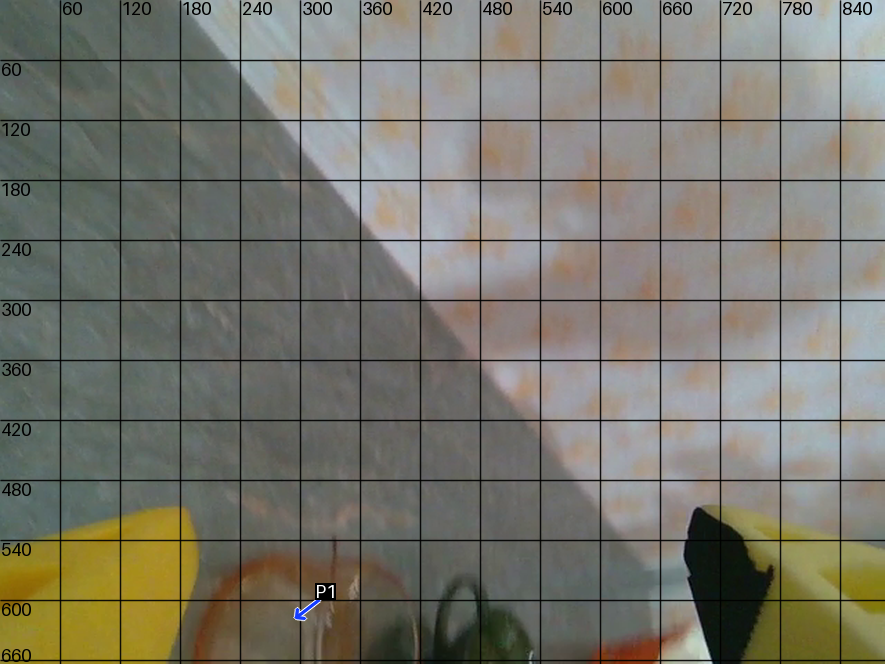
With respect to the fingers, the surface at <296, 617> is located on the left.
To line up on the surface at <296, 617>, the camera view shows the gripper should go down.
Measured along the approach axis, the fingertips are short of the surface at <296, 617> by 15.7 centimeters.
